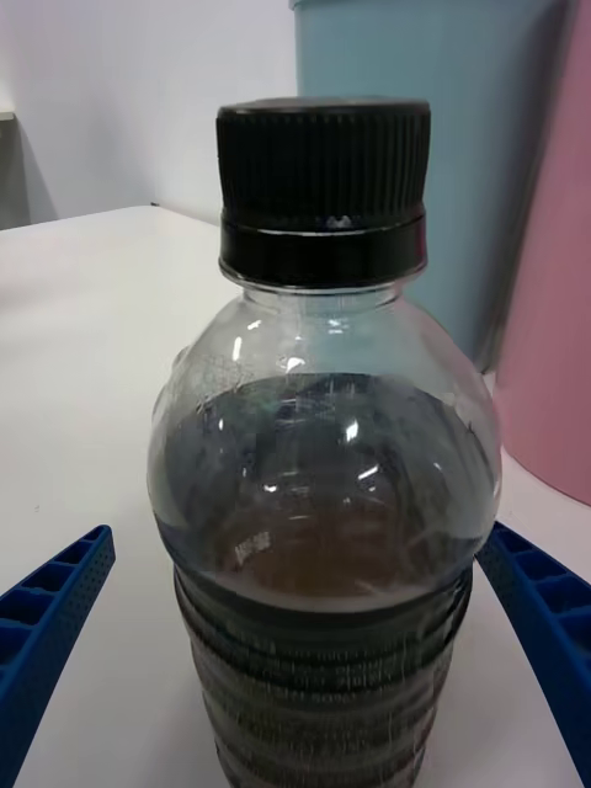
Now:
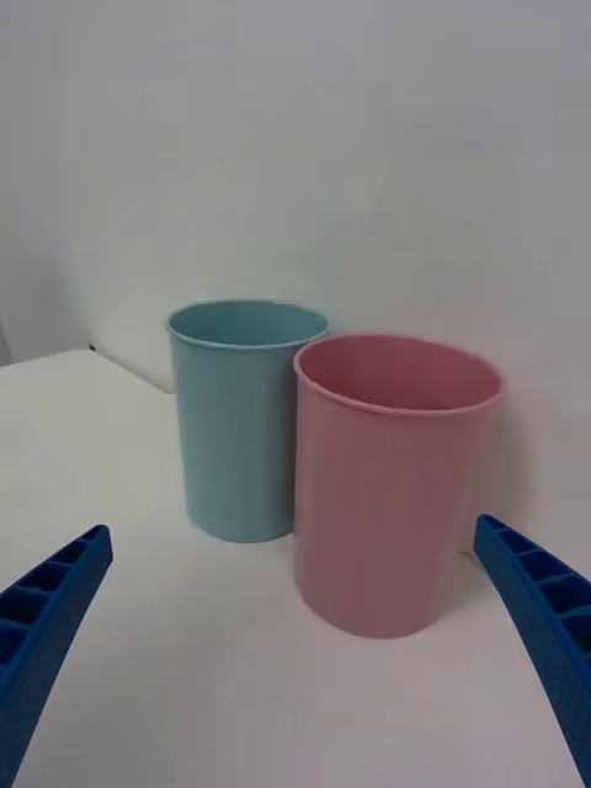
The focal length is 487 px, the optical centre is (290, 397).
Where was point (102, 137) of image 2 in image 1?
out of view
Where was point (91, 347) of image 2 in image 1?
[153, 204]
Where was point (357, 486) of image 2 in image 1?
out of view
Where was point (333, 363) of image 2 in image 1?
out of view
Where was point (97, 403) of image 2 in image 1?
[167, 250]
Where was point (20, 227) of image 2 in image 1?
[61, 60]
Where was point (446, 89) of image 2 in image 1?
out of view
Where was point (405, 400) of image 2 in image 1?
out of view
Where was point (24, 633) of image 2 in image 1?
on the gripper
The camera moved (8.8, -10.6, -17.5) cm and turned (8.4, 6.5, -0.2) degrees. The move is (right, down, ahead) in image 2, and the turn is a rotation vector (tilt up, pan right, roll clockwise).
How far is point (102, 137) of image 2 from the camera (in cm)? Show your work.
In image 1: out of view, so can't triangulate
Depth ≈ 74.2 cm
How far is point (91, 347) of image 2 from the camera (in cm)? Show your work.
In image 1: (153, 204)
Lens distortion: small
With the camera's turn undone = (153, 204) rotated by (-8.4, -6.5, 0.2) degrees = (100, 276)
Parallax in y = 276 - 347 = -71 px
Pixels from centre = 276 - 397 = -121 px
Depth = (focal length · move down - pixels from centre · move ahead) / parallax = (487 · (-10.6) - (-121) · (-17.5)) / (-71) = (-5162.2 - 2117.5) / (-71) = -7279.7 / (-71) = 102.5 cm
